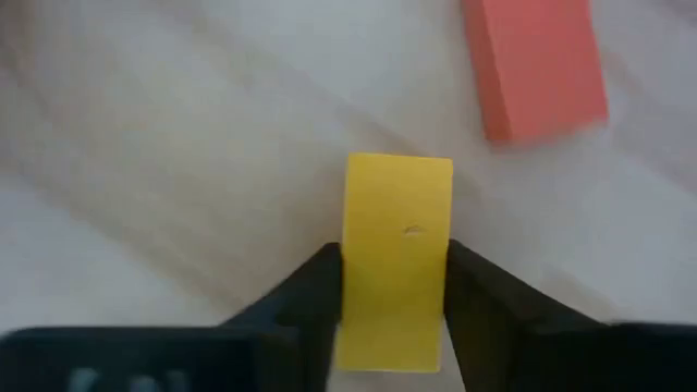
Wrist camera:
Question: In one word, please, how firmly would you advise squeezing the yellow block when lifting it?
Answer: Gently

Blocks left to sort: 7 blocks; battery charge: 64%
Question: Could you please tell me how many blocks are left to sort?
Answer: 7 blocks

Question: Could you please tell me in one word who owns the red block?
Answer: Unknown

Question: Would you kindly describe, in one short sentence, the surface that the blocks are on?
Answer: It is a pale surface with soft, brownish diagonal streaks.

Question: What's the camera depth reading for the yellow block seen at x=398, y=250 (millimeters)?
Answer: 93

